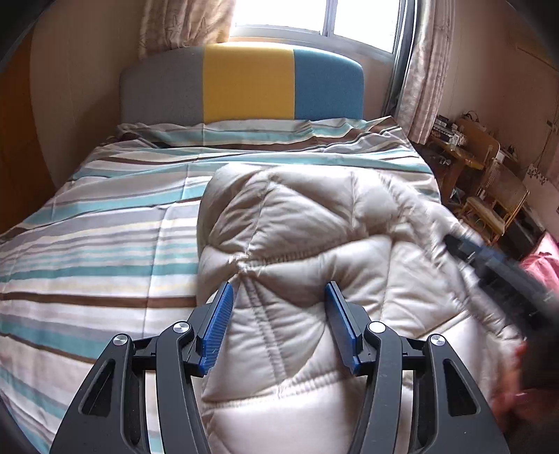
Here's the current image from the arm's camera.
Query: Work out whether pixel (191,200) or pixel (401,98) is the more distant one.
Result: pixel (401,98)
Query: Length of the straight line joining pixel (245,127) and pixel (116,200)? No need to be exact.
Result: 21 inches
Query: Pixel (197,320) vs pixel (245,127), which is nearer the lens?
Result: pixel (197,320)
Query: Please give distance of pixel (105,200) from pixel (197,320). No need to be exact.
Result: 20 inches
